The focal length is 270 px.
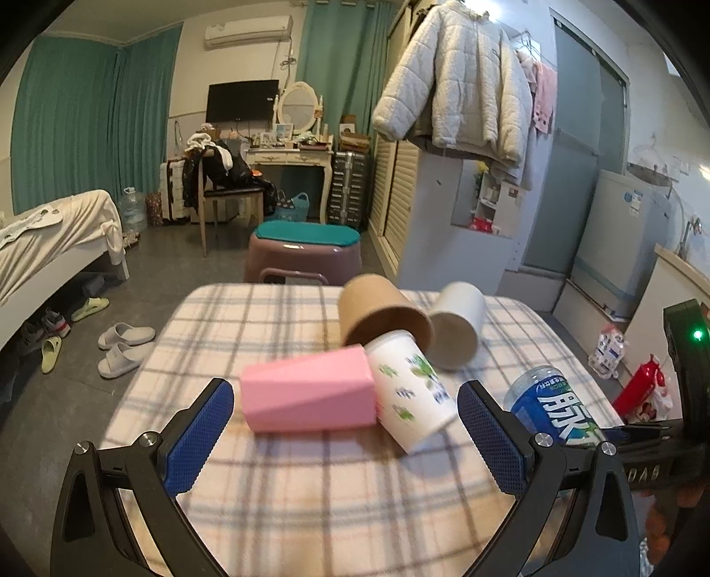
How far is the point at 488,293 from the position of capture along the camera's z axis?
55.63 inches

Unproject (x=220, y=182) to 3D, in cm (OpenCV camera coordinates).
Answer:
(-80.7, -78.7, 152.1)

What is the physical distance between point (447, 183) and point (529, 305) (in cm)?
100.4

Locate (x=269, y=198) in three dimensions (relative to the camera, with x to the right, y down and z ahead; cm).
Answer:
(-48.6, -67.9, 162.0)

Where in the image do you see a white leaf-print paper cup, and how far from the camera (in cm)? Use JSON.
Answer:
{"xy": [413, 391], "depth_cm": 18.5}

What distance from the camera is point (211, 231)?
212.2 cm

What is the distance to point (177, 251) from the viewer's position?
1.743 m

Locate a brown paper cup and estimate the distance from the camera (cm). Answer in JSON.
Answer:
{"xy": [382, 311], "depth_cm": 22.8}

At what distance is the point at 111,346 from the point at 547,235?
229.8 centimetres

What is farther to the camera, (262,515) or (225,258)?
(225,258)

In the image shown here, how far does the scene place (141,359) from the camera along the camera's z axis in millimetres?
821

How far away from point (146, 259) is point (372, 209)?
192.0 cm

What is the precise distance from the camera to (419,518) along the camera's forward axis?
0.146 m

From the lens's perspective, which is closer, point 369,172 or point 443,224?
point 443,224

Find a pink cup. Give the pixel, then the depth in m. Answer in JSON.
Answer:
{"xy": [311, 391], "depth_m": 0.183}

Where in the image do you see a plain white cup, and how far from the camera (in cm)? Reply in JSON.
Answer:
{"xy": [457, 324], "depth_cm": 25.8}

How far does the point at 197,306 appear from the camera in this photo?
1.110 ft

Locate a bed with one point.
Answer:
(49, 240)

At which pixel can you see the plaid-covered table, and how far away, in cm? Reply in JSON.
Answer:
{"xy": [289, 497], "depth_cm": 15.5}

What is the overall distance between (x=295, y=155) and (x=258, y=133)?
1.974ft

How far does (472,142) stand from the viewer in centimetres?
84.3

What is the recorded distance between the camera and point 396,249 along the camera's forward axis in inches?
58.57

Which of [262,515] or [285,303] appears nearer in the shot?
[262,515]
